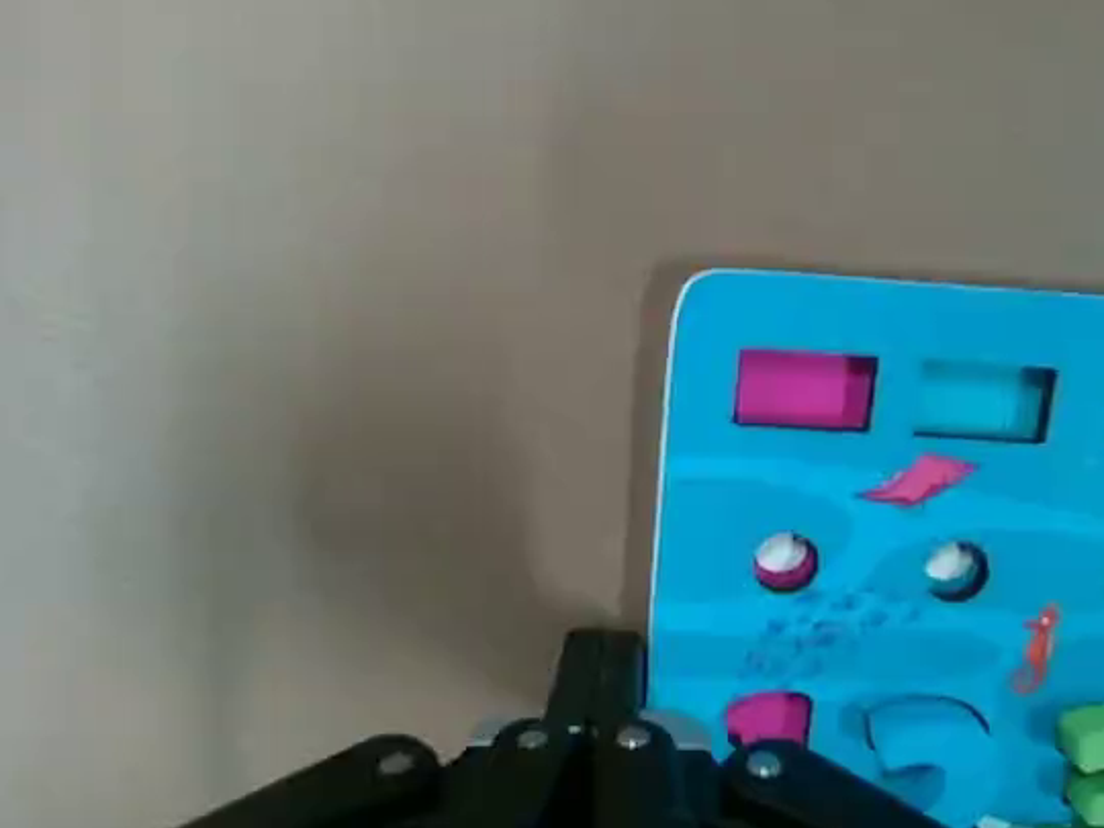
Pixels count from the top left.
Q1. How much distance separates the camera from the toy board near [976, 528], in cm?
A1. 14.5 cm

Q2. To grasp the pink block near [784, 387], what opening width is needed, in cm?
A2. 1.3 cm

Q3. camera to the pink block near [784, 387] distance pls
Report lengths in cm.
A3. 14.0 cm

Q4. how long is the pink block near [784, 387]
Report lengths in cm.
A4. 2.4 cm

